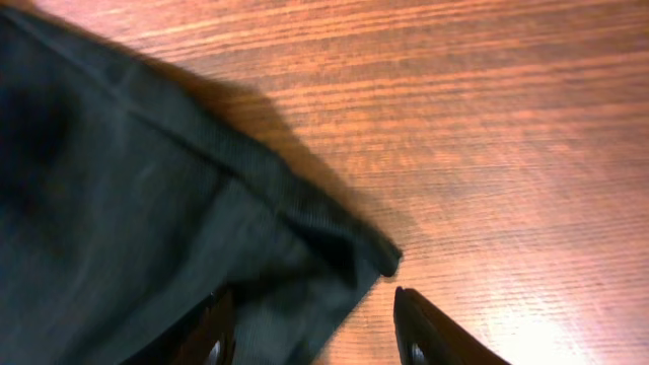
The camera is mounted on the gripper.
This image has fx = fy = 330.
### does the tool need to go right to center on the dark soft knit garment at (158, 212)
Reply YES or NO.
NO

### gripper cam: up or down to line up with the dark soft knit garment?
up

